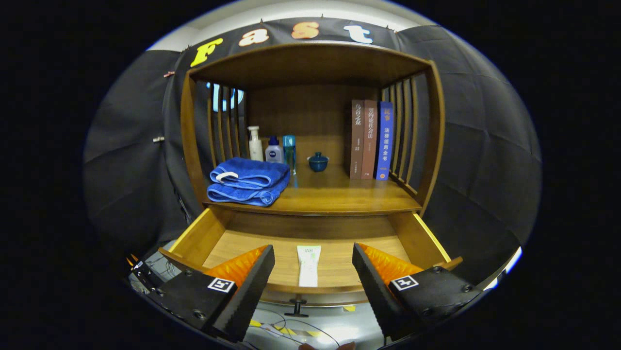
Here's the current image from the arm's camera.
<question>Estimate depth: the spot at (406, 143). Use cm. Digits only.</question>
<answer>37.5</answer>
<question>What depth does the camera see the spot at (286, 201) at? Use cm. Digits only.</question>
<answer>34.4</answer>
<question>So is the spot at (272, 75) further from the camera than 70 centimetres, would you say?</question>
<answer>no</answer>
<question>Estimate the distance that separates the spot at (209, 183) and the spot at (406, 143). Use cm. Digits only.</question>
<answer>126.3</answer>
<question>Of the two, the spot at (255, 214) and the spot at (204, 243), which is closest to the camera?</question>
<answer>spot at (204, 243)</answer>
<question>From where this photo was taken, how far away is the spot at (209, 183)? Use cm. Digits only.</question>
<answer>103.9</answer>
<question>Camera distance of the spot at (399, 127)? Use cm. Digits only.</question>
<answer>39.5</answer>
